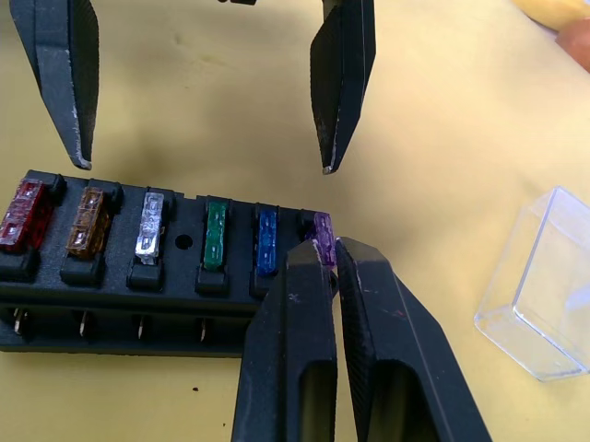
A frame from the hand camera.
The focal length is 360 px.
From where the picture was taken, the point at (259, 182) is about 155 mm away.
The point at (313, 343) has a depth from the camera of 61 mm.
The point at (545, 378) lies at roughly 146 mm from the camera.
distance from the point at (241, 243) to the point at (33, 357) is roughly 67 mm
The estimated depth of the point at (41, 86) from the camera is 97 mm.
